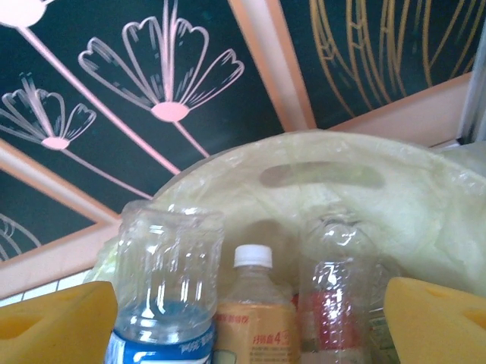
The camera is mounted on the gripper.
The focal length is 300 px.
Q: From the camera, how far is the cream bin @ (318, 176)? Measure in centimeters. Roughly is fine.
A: 22
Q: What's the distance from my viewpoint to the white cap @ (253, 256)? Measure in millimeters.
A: 224
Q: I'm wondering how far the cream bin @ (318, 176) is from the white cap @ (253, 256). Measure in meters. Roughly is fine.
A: 0.08
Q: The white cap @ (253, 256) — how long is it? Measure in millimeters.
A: 28
